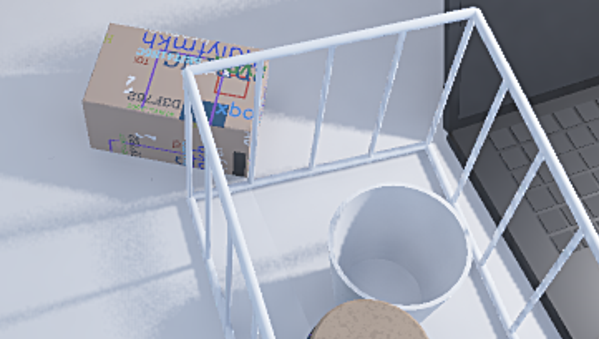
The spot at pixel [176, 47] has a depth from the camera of 72cm.
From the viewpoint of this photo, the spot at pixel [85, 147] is 75cm away.
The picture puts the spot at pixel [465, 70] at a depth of 74cm.
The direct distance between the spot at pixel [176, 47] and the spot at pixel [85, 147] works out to 11cm.
